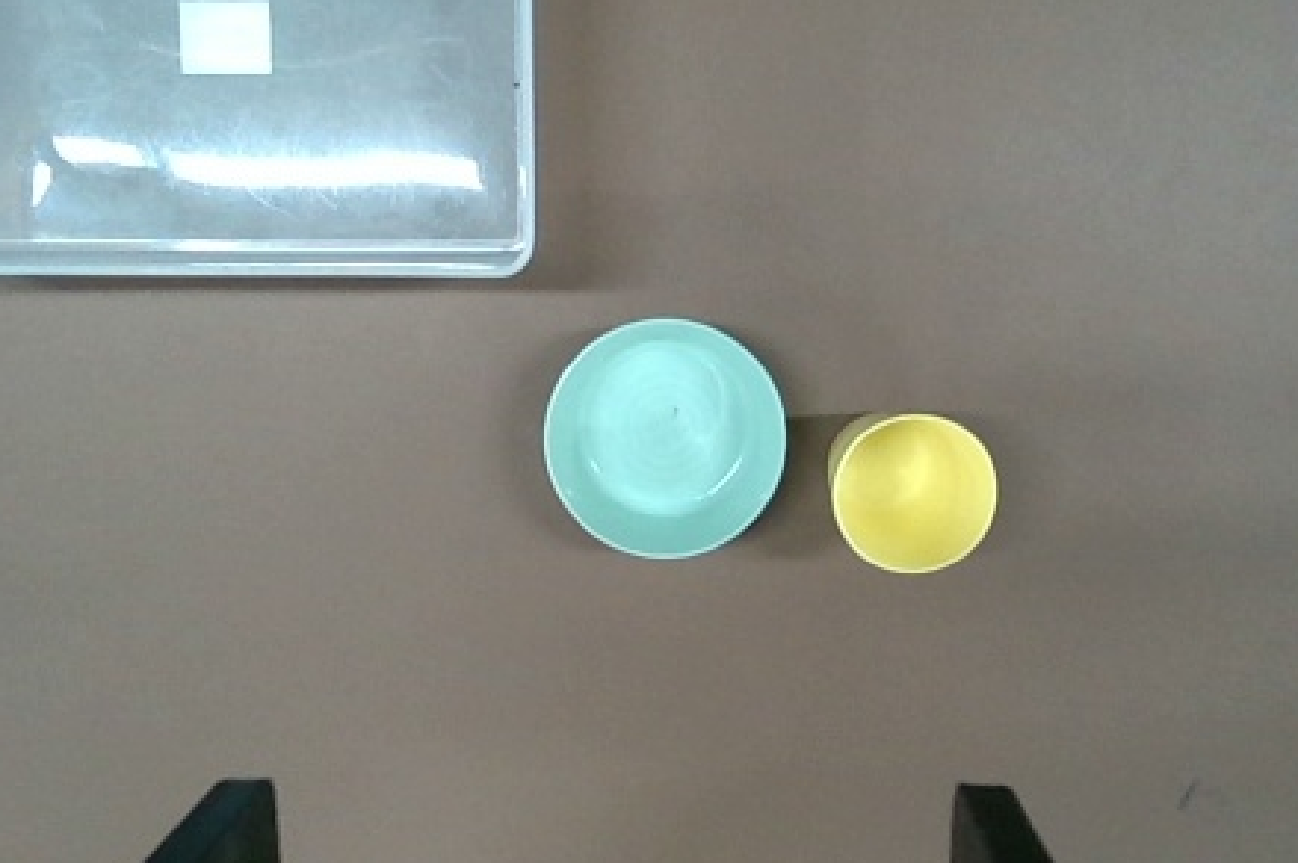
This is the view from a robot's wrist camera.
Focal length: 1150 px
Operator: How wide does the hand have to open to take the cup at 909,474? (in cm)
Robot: ~7.9 cm
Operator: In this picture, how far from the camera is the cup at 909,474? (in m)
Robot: ~0.576 m
